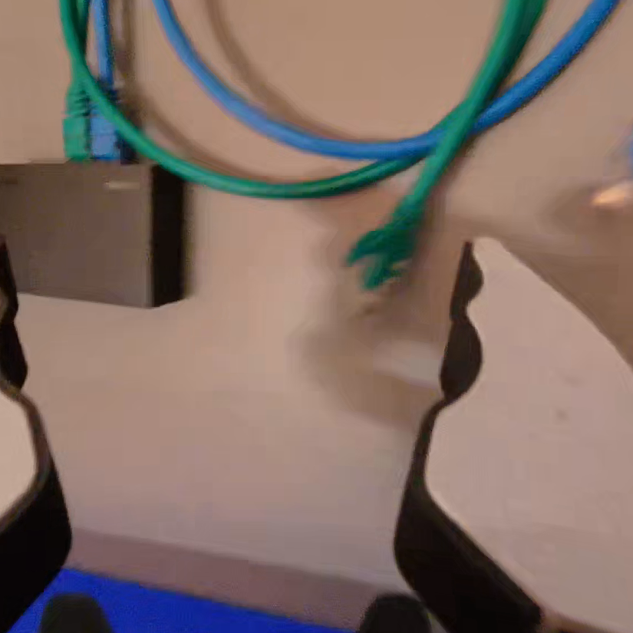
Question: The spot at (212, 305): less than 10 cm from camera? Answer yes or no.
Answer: no

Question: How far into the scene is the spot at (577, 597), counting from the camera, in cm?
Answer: 6.6 cm

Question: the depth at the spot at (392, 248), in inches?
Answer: 7.5 in

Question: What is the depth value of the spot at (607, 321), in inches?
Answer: 7.8 in

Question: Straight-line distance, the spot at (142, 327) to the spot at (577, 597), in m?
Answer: 0.211 m

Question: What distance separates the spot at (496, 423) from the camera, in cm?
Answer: 8.4 cm

